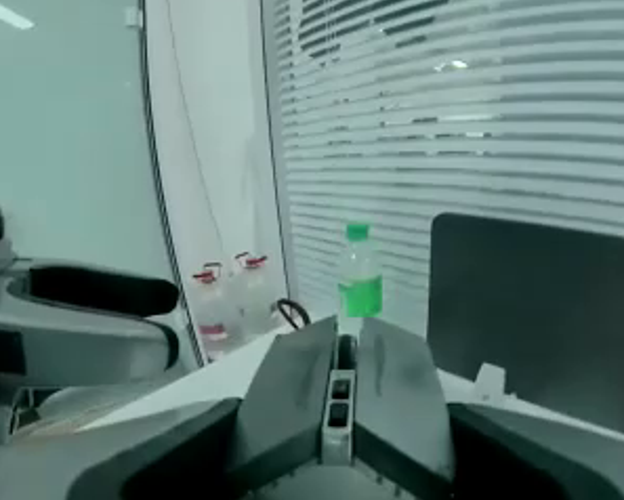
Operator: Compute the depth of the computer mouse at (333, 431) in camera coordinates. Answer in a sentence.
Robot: The computer mouse at (333, 431) has a depth from the camera of 8.6 cm.
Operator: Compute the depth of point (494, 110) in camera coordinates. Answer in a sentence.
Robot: Point (494, 110) has a depth from the camera of 33.6 cm.
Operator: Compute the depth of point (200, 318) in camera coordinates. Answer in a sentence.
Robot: Point (200, 318) has a depth from the camera of 159.3 cm.
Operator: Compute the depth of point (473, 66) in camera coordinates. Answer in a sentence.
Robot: Point (473, 66) has a depth from the camera of 34.0 cm.
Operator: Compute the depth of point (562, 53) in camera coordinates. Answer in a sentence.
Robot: Point (562, 53) has a depth from the camera of 26.0 cm.
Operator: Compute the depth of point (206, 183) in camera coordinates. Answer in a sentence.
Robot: Point (206, 183) has a depth from the camera of 169.2 cm.
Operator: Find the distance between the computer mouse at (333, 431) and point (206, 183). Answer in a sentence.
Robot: The Euclidean distance from the computer mouse at (333, 431) to point (206, 183) measures 175.8 cm.
